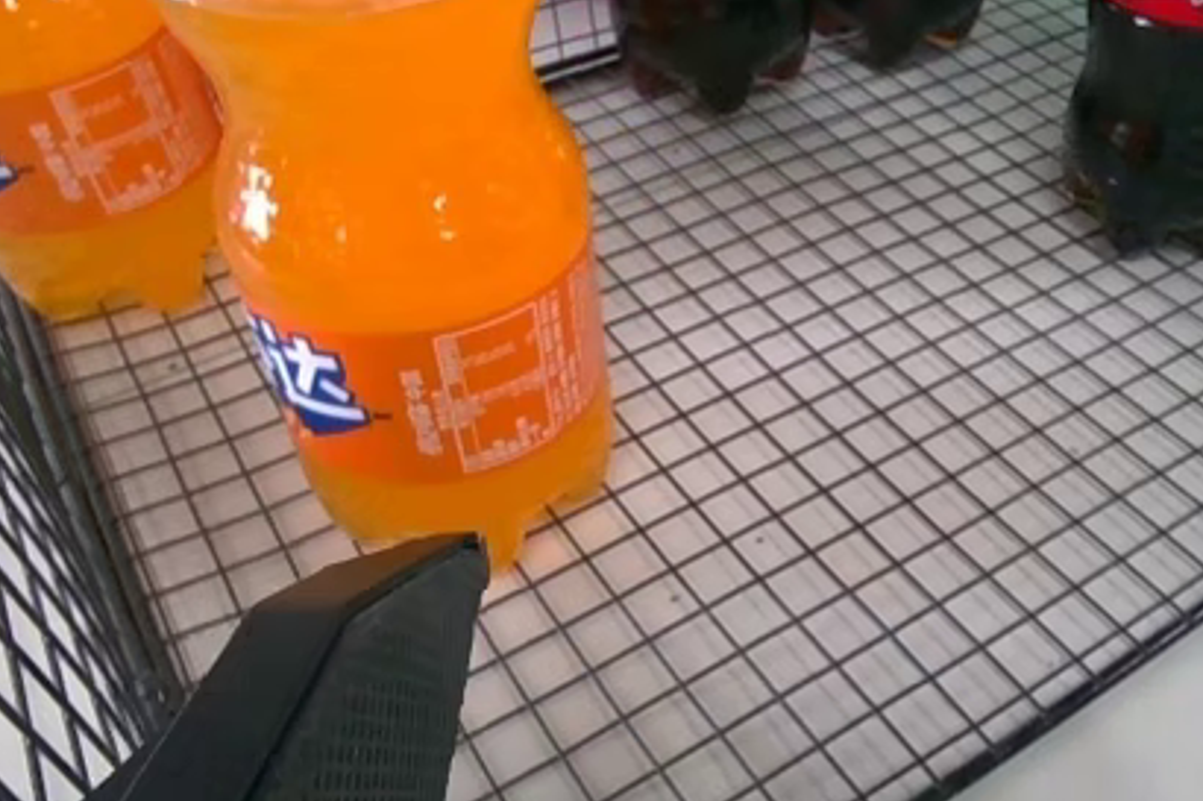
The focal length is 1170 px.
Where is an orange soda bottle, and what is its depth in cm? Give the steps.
Location: (394, 186)
Endpoints: (218, 179), (568, 124)
Apparent size = √((568 - 218)² + (179 - 124)²) = 354 px
True size ≈ 5.7 cm
Depth = focal length · true size / apparent size = 1170 · 5.7 / 354 = 18.8 cm
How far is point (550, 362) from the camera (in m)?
0.207
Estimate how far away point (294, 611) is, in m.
0.080
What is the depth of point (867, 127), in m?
0.351
